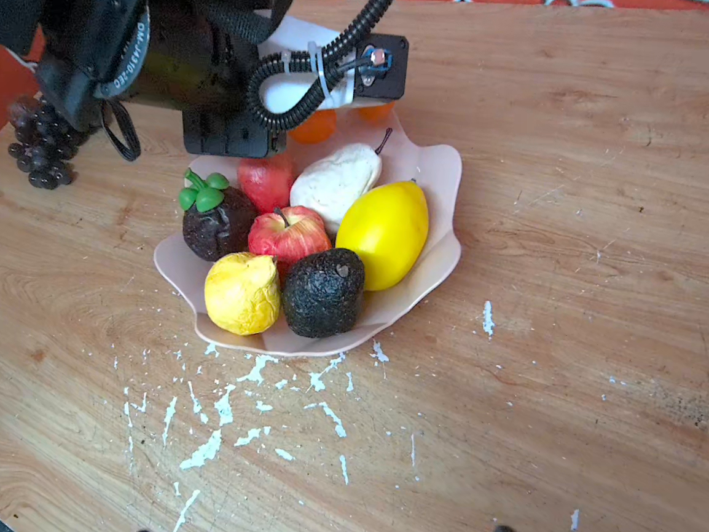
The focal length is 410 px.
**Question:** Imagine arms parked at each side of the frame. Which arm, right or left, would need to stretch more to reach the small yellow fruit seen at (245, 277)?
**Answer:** Right

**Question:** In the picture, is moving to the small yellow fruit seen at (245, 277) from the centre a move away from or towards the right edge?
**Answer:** Away from

